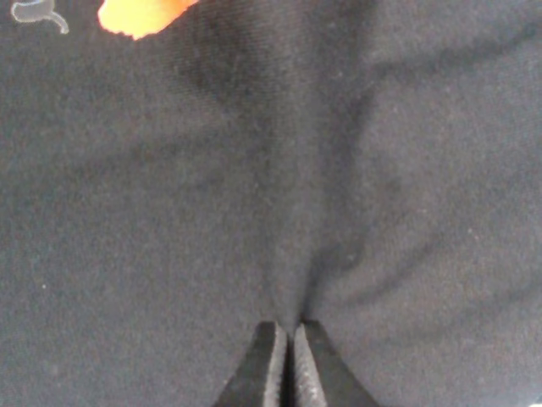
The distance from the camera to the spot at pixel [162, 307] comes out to 12.9 centimeters.
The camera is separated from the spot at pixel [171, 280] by 12.9 centimeters.
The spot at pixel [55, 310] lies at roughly 13.1 centimeters from the camera.
